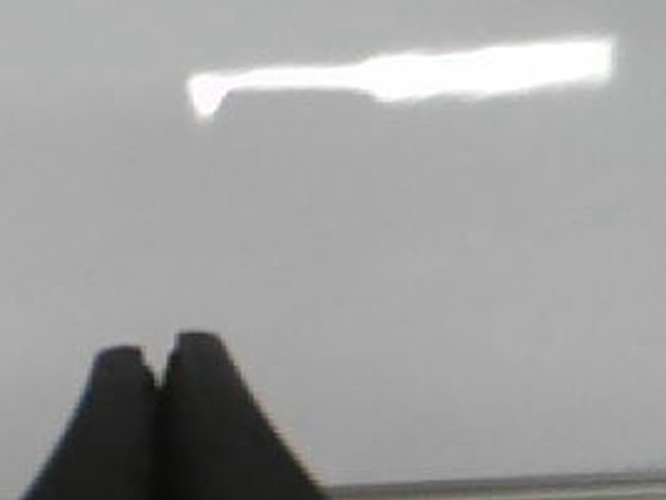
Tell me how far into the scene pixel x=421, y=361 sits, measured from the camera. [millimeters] 275 millimeters
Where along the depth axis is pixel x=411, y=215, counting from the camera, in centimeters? 27 centimeters
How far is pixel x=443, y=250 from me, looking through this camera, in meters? 0.27 meters
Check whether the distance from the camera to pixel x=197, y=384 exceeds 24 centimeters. No
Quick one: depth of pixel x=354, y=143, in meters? 0.26 meters
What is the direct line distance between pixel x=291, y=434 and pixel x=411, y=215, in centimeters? 6 centimeters
